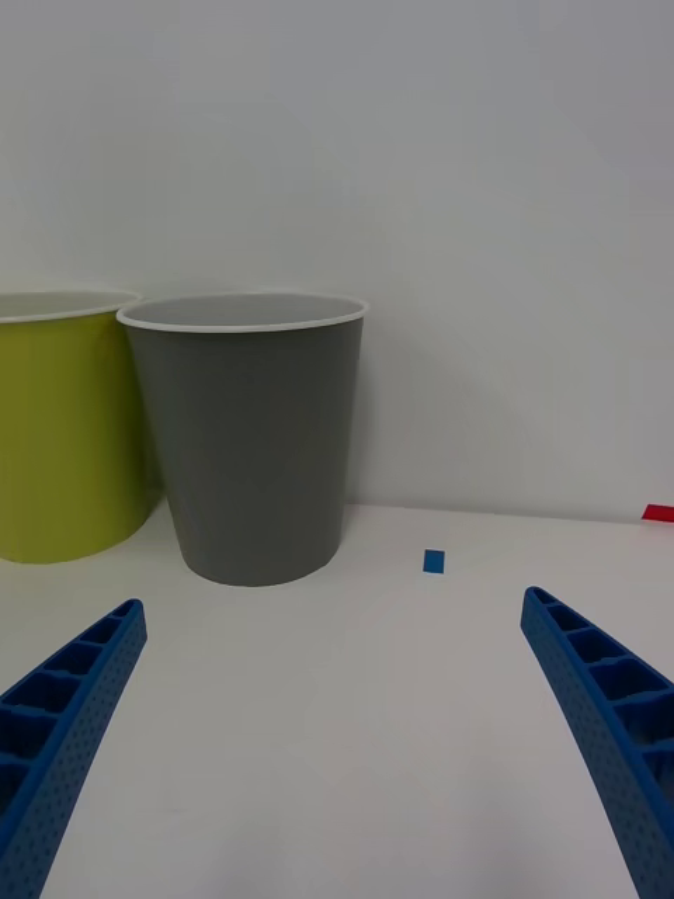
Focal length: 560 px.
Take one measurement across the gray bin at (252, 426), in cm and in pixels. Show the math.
Actual size ≈ 28.4 cm
Edge pixels: (242, 295), (242, 585)
Size in pixels = 585 − 295 = 290 px
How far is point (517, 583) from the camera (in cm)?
48.9
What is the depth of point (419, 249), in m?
0.521
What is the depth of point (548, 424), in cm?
56.8
